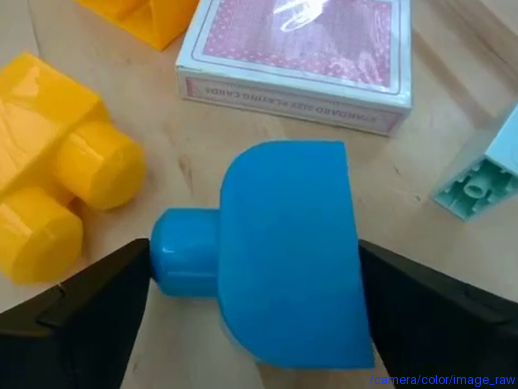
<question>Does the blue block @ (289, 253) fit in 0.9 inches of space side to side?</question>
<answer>nope</answer>
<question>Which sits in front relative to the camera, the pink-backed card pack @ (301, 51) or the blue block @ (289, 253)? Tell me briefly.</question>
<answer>The blue block is the nearer one.</answer>
